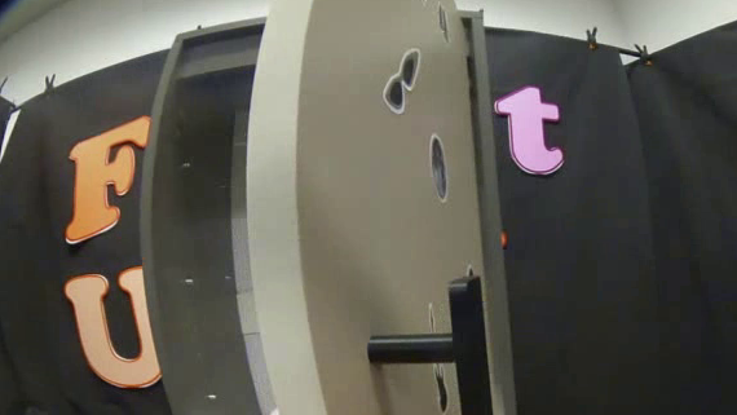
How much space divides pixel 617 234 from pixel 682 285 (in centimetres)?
23.9

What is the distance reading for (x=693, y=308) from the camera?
0.810 m

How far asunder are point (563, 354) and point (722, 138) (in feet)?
2.504

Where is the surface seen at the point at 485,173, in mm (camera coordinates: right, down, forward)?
(108, -39, 393)

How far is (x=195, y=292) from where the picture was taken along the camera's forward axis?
0.482 m

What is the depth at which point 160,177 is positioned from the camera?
41.7 cm

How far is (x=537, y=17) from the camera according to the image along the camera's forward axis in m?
1.241

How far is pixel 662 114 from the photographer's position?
0.974 m

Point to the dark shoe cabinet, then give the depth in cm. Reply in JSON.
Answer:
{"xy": [192, 278], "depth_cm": 47.9}

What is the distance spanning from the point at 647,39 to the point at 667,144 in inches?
21.51

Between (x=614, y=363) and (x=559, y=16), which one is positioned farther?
(x=559, y=16)

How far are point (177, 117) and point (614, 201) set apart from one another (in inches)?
39.36

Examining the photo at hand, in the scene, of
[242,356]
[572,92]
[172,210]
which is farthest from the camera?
[572,92]

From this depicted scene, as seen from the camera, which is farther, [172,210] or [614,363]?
[614,363]

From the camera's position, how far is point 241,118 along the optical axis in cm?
72.4

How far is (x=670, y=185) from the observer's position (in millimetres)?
932

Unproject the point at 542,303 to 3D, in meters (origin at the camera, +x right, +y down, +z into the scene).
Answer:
(0.406, 0.253, 0.911)

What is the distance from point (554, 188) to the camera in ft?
3.211

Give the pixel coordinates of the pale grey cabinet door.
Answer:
(352, 251)
